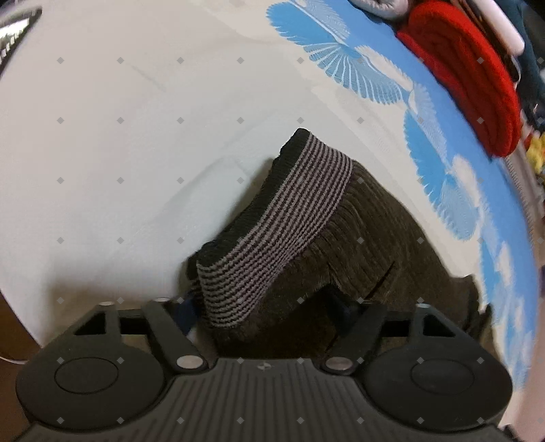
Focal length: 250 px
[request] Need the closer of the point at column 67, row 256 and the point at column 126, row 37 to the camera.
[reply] The point at column 67, row 256.
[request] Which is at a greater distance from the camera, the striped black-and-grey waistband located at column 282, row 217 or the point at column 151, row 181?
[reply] The point at column 151, row 181.
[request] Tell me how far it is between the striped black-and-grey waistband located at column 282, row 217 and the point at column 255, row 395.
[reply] 10.5 centimetres.
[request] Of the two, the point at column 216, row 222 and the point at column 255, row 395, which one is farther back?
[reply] The point at column 216, row 222.
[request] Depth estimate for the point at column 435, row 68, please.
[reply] 54.7 centimetres.
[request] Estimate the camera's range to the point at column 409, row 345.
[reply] 6.3 centimetres.
